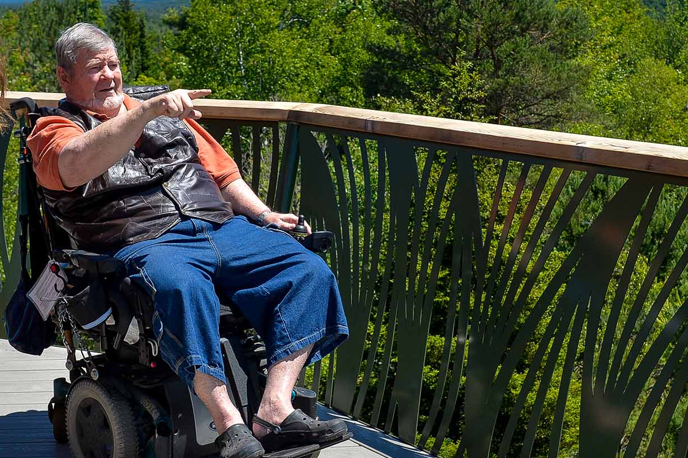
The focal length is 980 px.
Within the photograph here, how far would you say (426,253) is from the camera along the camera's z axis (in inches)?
128

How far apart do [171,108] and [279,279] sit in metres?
0.59

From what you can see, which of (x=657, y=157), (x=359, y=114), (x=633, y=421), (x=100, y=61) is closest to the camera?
(x=657, y=157)

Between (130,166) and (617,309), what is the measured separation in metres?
1.41

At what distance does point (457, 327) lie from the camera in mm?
3185

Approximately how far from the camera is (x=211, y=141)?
3.17m

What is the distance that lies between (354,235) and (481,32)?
3106 centimetres

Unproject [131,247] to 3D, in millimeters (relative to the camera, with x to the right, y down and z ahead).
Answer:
(-582, 51, 2727)

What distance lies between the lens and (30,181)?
3.06m

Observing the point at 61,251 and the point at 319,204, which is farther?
the point at 319,204

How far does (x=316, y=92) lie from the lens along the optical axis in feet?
152

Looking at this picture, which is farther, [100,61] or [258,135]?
[258,135]

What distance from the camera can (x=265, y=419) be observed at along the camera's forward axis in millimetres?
2639

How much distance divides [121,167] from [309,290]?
635 millimetres

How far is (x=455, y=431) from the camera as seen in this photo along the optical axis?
1783 cm

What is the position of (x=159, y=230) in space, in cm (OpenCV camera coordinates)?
(-52, 0, 280)

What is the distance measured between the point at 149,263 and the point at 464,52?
104ft

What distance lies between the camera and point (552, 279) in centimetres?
295

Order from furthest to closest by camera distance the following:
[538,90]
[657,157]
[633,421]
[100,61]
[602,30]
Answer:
[602,30], [538,90], [633,421], [100,61], [657,157]

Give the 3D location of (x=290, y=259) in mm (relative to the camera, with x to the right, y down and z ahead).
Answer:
(-148, 85, 2766)

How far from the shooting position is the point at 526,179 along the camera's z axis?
2996mm

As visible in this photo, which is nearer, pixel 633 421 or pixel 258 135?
pixel 258 135

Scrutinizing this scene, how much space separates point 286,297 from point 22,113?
1335 mm
